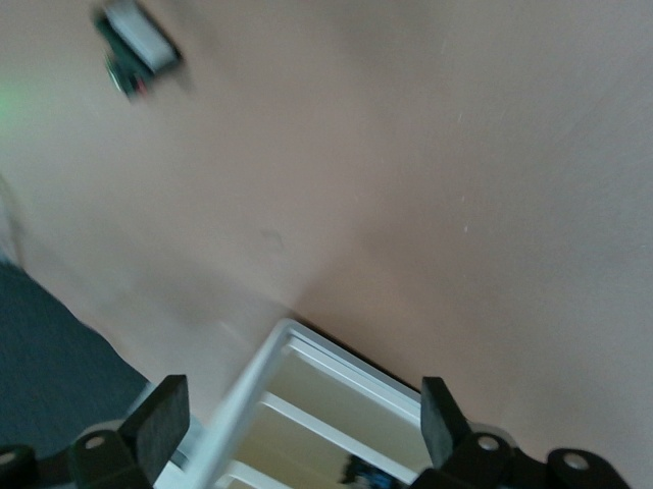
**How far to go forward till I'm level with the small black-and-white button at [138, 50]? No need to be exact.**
That'd be 0.11 meters.

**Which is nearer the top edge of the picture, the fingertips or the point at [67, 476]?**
The fingertips are closer to the top edge than the point at [67, 476].

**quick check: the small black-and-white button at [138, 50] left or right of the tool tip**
For the small black-and-white button at [138, 50], it's left.

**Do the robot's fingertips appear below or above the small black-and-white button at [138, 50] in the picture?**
In the picture, the robot's fingertips are below the small black-and-white button at [138, 50].

